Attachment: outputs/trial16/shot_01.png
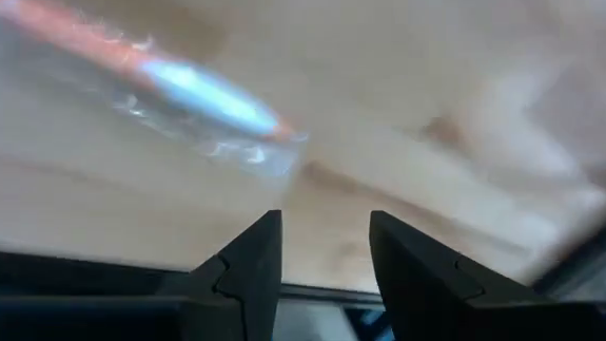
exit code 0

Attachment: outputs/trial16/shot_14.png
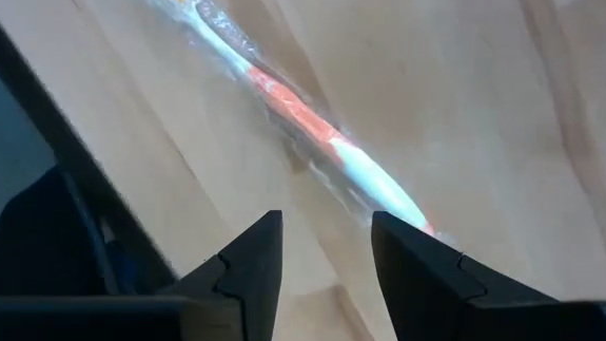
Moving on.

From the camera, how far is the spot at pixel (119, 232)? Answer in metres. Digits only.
0.20
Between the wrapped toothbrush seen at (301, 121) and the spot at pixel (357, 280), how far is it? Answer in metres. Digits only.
0.10
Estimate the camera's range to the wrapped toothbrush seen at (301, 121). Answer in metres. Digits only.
0.17
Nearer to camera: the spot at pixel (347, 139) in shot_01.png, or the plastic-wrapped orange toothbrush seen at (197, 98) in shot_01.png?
plastic-wrapped orange toothbrush seen at (197, 98) in shot_01.png
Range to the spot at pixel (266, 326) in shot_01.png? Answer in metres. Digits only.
0.08
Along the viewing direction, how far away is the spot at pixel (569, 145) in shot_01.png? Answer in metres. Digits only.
0.34
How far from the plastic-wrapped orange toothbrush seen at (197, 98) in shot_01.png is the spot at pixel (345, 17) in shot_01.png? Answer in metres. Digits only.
0.08
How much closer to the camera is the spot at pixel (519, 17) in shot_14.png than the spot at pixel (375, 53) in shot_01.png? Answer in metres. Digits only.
0.04
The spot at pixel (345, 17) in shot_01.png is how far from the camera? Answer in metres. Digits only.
0.16
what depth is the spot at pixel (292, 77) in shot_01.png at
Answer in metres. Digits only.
0.17
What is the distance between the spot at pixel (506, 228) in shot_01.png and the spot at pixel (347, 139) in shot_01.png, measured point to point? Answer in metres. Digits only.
0.31
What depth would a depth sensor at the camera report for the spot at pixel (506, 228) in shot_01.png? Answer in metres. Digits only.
0.42
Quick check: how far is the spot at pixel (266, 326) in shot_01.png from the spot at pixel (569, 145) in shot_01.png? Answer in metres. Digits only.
0.38
